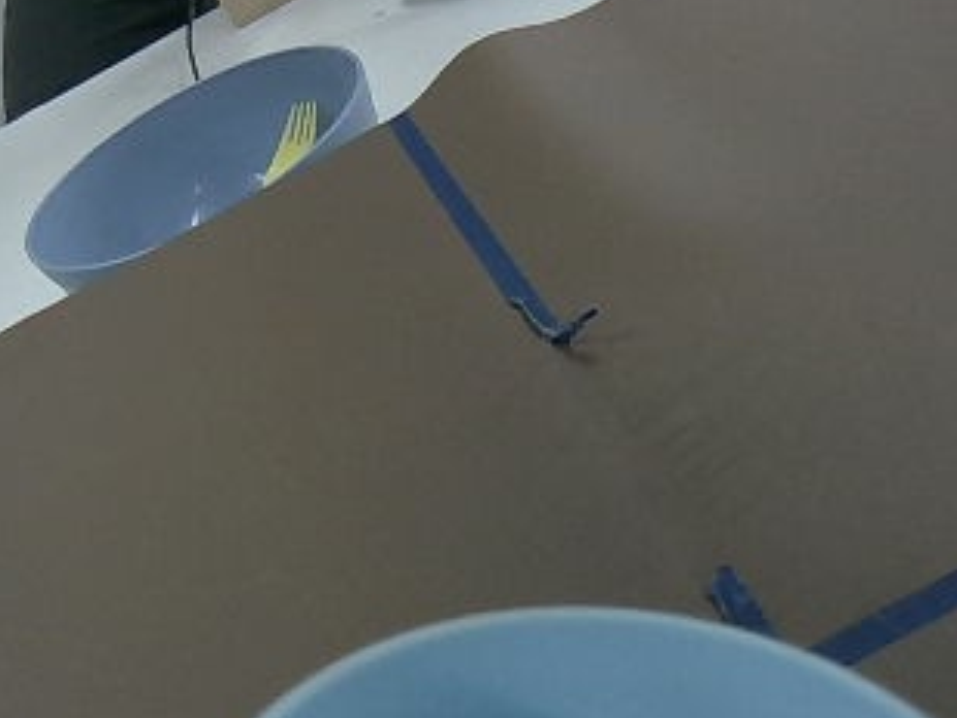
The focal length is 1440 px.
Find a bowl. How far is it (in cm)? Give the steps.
Location: (193, 153)
Edge pixels: (26, 249), (361, 62)
Apparent size = √((361 − 26)² + (249 − 62)²) = 384 px
True size ≈ 19.6 cm
Depth = focal length × true size / apparent size = 1440 × 19.6 / 384 = 73.5 cm
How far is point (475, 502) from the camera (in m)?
0.415
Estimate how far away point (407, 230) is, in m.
0.560
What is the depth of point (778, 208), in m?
0.463
